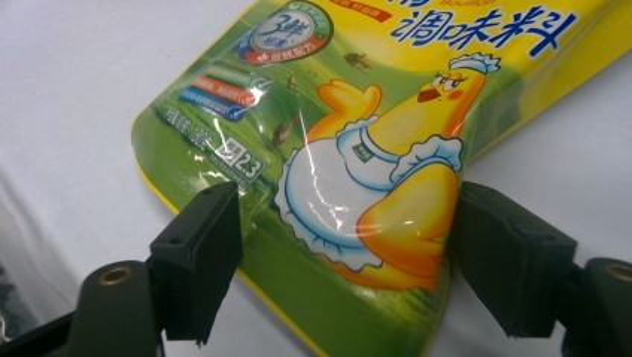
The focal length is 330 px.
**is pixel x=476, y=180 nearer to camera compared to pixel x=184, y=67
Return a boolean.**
True

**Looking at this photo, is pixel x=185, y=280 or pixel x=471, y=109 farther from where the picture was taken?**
pixel x=471, y=109

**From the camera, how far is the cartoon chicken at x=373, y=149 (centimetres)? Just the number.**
9.6

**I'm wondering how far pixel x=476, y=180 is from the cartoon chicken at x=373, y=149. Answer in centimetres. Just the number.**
4.3

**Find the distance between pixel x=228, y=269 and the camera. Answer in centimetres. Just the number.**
8.0

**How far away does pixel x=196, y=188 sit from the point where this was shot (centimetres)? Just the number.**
9.8

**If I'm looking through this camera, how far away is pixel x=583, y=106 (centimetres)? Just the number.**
11.6

